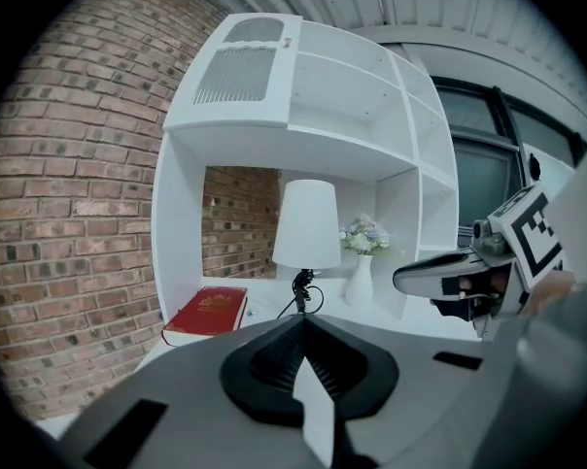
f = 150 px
Operator: What's the straight distance from the spot at pixel (330, 237) over to the spot at pixel (403, 276) in cm?
Robot: 16 cm
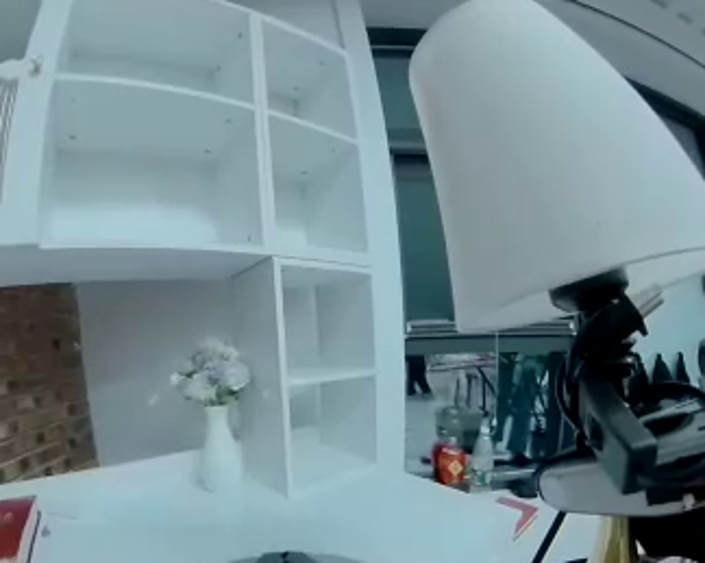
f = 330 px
Operator: What's the straight distance from the spot at pixel (423, 329) over to the spot at pixel (20, 196) in cm?
Robot: 128 cm
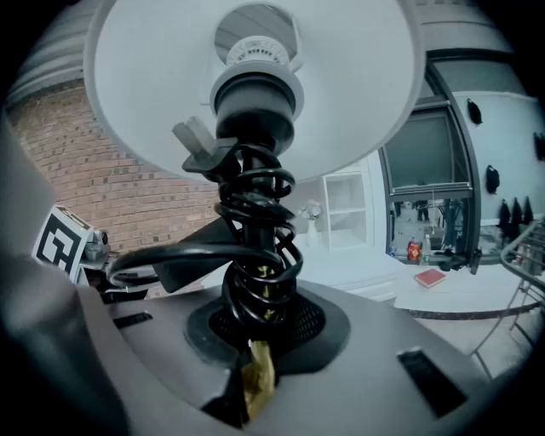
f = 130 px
Operator: What's the straight distance from the spot at pixel (262, 269) over to the spot at pixel (319, 199) in cm?
Robot: 93 cm
